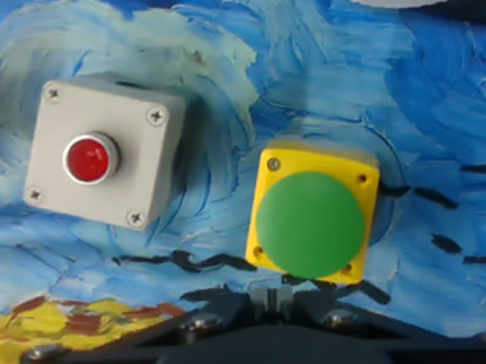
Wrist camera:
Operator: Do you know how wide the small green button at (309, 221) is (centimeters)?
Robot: My estimate is 5.7 cm.
